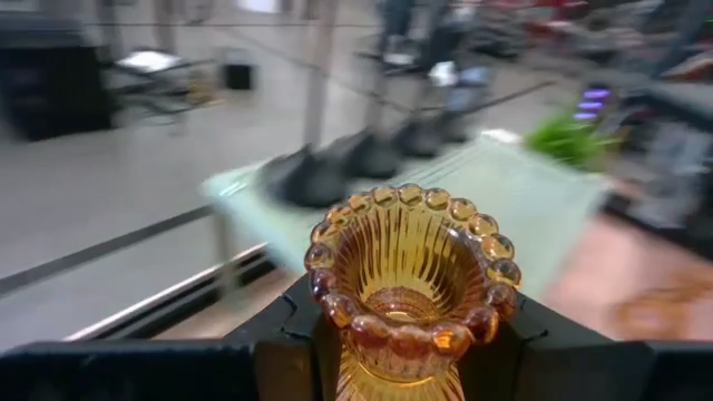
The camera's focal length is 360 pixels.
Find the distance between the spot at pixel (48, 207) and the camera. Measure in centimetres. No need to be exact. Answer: 157 cm
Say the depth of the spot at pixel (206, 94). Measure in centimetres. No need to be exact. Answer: 292 cm
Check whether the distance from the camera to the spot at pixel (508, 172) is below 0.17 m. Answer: no
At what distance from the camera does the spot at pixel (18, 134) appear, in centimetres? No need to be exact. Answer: 197 cm
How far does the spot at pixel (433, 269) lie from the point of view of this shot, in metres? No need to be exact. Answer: 0.10 m
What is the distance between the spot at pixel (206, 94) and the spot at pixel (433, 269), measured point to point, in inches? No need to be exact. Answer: 127 in
